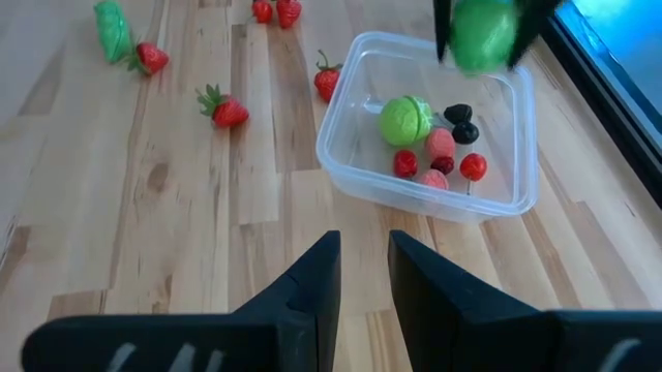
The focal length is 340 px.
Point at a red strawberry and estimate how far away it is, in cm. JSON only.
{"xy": [263, 17], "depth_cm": 41.7}
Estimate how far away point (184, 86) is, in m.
0.37
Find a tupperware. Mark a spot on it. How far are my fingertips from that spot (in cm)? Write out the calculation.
Where the fingertips would meet: pixel (369, 245), depth ≈ 10.9 cm
Tupperware: pixel (391, 68), depth ≈ 35.4 cm
Forward = object depth - fingertip depth = 35.4 - 10.9 = 24.5 cm
Right of the fingertips ≈ 4.8 cm
Down from the fingertips ≈ -14.4 cm
Total distance = sqrt(forward^2 + right^2 + down^2) = sqrt(24.5^2 + 4.8^2 + (-14.4)^2) = 28.8 cm
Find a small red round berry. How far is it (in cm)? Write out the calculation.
Position in the image: (474, 163)
Edge pixels: (468, 178), (479, 155)
Size in the image = sqrt((479 - 468)^2 + (178 - 155)^2) = 25 px
Real size ≈ 2.4 cm
Distance = focal length * real size / size in the image = 340 * 2.4 / 25 = 32.6 cm
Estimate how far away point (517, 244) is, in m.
0.30
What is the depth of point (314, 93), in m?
0.37
